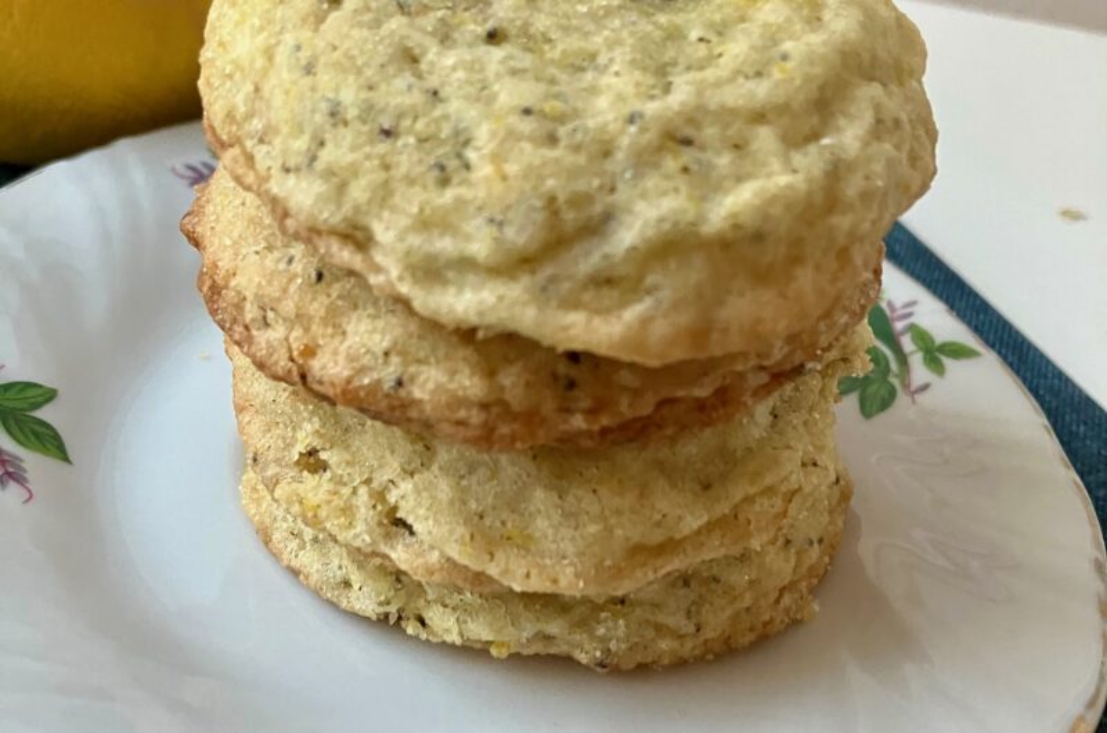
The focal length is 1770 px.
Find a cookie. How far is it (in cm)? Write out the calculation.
Location: (437, 357)
Edge pixels: (199, 285), (736, 412)
Apparent span = sqrt((736 - 199)^2 + (412 - 285)^2) = 552 px
Real span ≈ 5.5 cm
Distance from the camera = focal length * real span / apparent span = 1770 * 5.5 / 552 = 17.6 cm
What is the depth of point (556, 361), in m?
0.174
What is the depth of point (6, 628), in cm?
18.7
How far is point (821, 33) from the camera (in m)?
0.183
